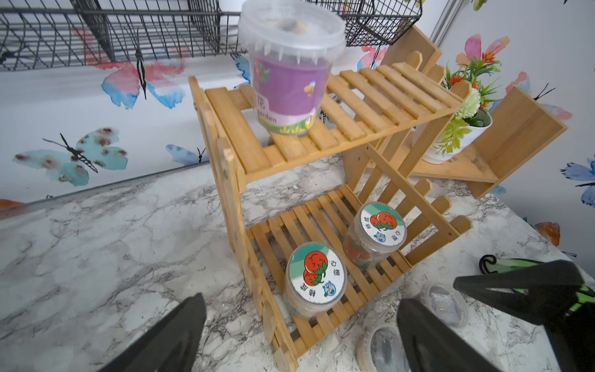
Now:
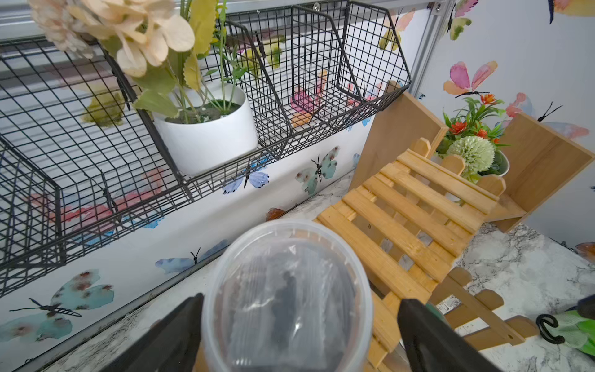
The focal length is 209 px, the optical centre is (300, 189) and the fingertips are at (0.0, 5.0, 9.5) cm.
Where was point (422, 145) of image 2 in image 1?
[416, 57]
